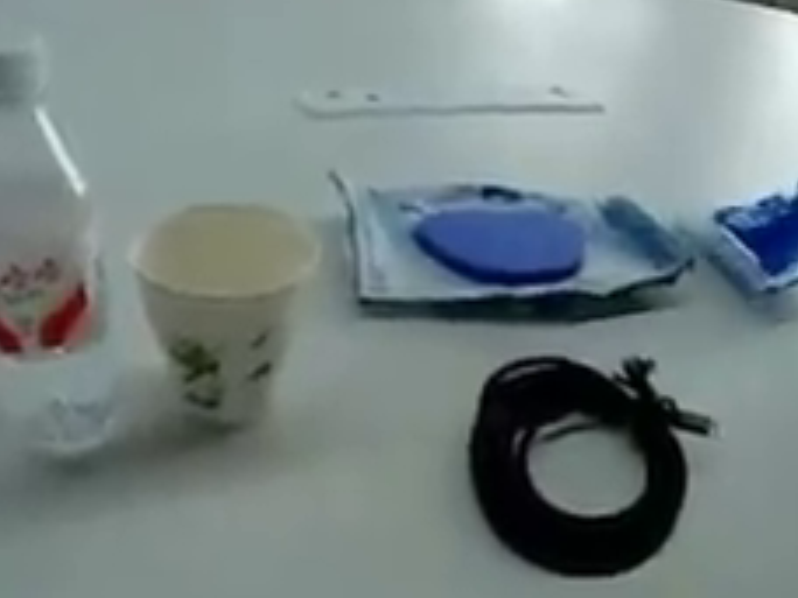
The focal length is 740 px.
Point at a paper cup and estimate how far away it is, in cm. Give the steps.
Position in the image: (218, 267)
Endpoints: (178, 391), (243, 206)
Size in the image = √((243 - 178)² + (391 - 206)²) = 196 px
Physical size ≈ 8.4 cm
Distance = focal length × physical size / size in the image = 740 × 8.4 / 196 = 31.7 cm
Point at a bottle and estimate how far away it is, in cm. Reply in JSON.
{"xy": [26, 232], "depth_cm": 22.3}
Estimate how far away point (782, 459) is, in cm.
34.7
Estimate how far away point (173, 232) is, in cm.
29.7
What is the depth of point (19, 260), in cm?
22.6
